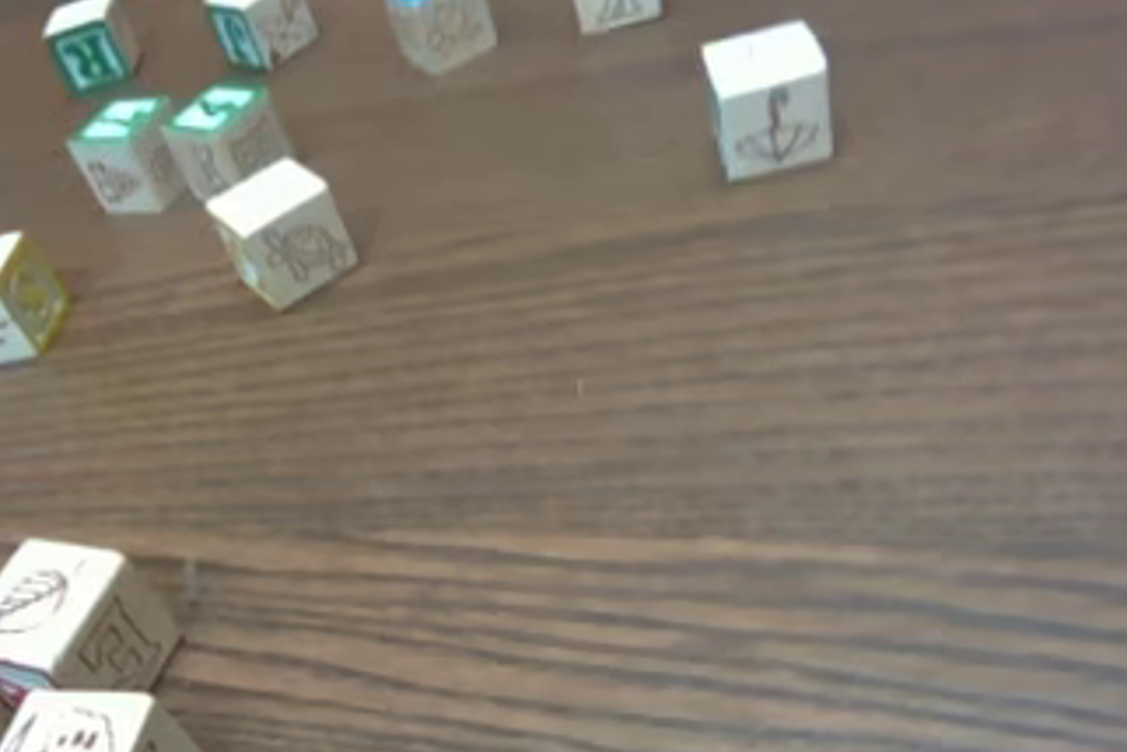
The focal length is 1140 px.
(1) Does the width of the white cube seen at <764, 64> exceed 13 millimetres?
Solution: Yes
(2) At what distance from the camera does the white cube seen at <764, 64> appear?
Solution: The camera is separated from the white cube seen at <764, 64> by 314 millimetres.
